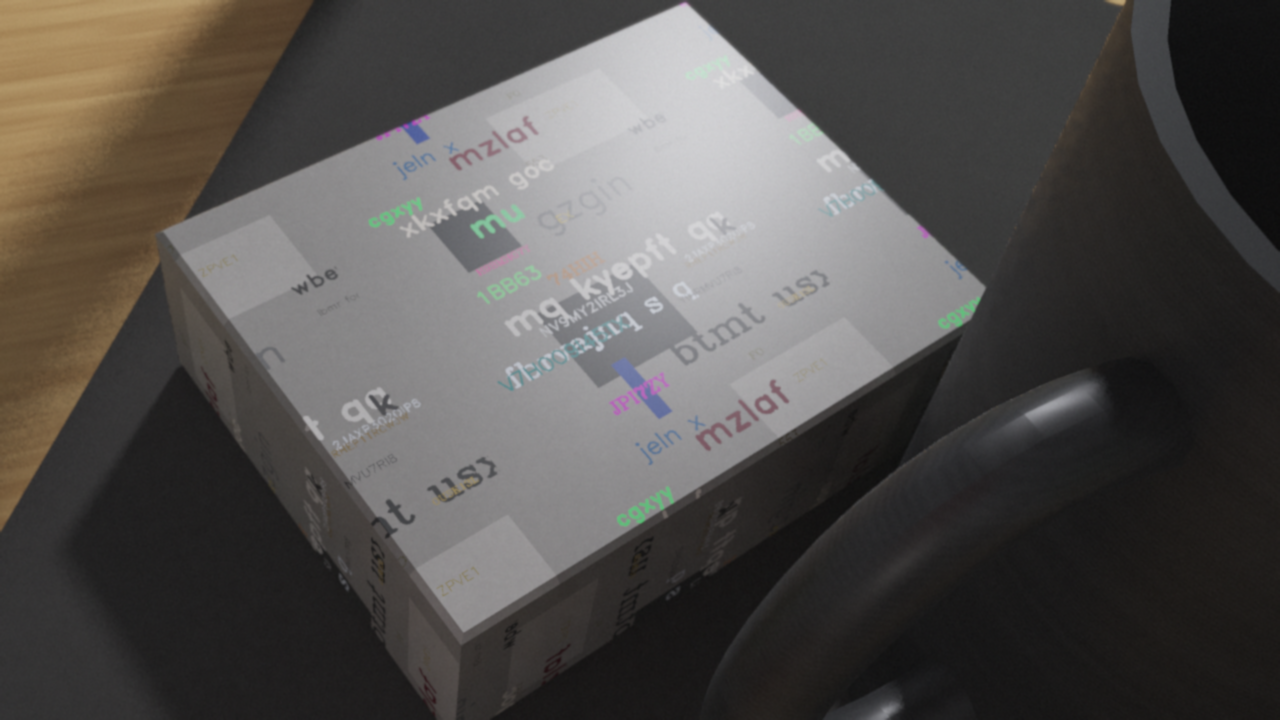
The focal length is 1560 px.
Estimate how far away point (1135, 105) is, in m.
0.12
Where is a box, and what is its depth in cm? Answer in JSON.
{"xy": [563, 348], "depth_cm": 19.1}
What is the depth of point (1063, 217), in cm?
13.6
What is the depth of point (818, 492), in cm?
21.1
